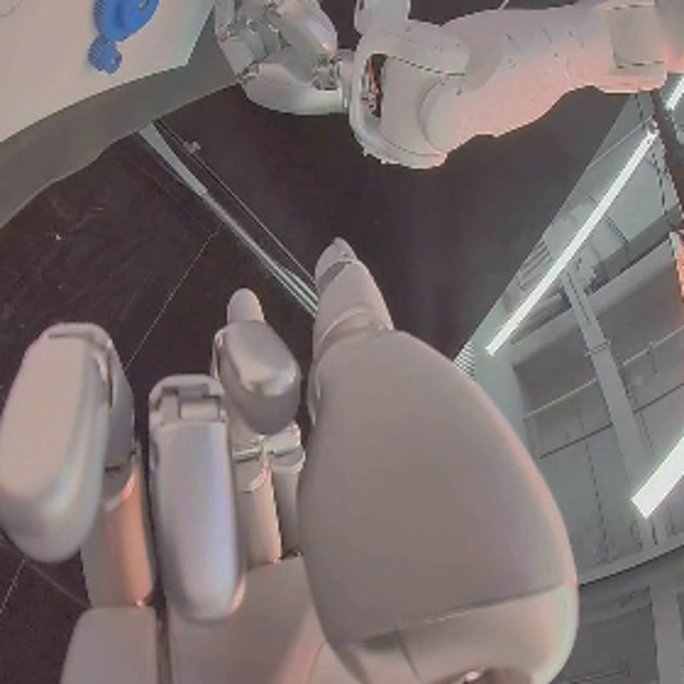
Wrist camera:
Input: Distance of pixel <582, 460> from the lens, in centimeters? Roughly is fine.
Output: In this image, the depth of pixel <582, 460> is roughly 212 centimeters.
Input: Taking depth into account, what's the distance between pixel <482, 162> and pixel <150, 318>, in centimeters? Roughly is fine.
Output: The real-world distance between pixel <482, 162> and pixel <150, 318> is approximately 122 centimeters.
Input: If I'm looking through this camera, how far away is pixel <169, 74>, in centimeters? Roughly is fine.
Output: Pixel <169, 74> has a depth from the camera of 30 centimeters.
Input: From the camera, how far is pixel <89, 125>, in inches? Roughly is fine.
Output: Pixel <89, 125> lies at roughly 9 inches from the camera.
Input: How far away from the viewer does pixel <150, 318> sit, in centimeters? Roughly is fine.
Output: The z-distance from the camera to pixel <150, 318> is 74 centimeters.
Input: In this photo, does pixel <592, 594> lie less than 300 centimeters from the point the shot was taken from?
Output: Yes.
